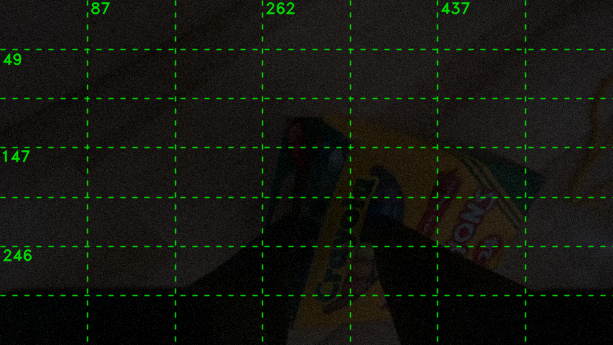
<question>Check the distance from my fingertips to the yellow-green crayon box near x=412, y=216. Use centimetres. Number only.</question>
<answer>2.6</answer>
